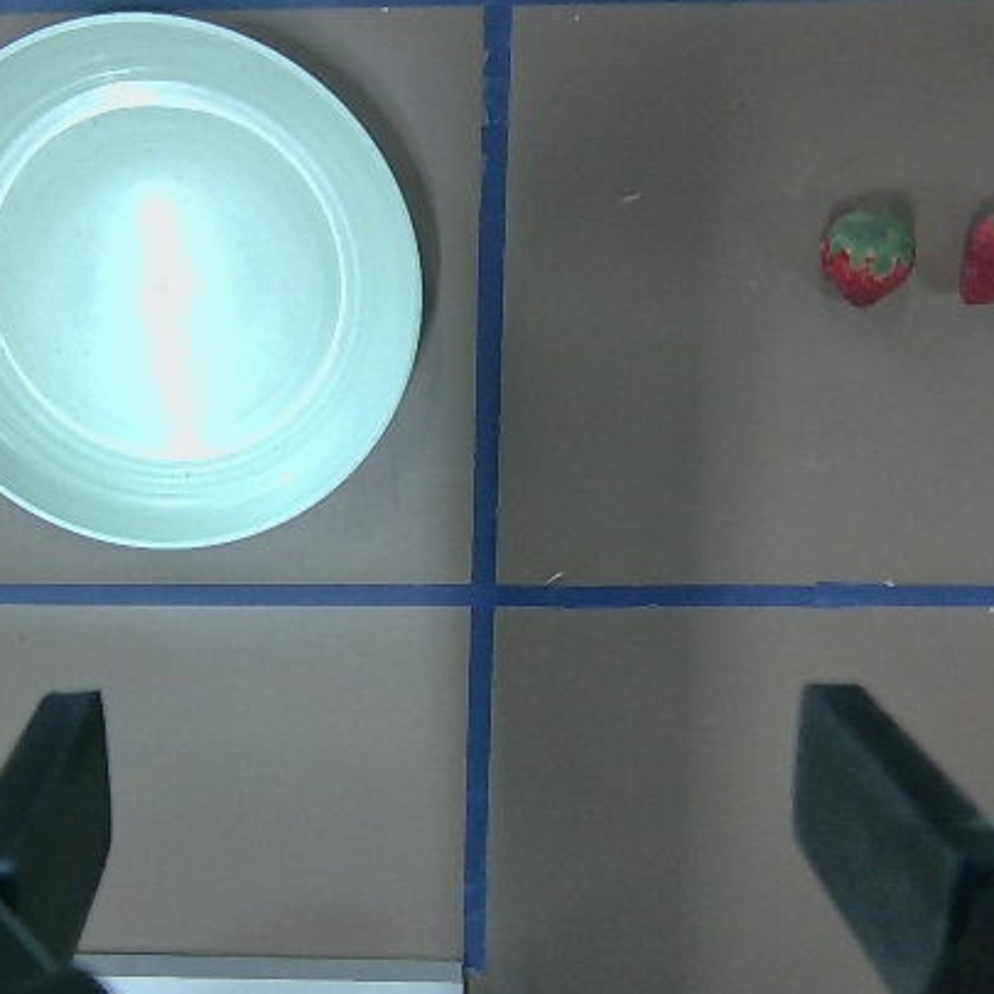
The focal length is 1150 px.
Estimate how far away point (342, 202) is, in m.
0.420
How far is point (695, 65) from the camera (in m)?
0.413
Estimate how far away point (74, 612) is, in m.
0.491
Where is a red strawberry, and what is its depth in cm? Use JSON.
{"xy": [870, 249], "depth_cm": 40.4}
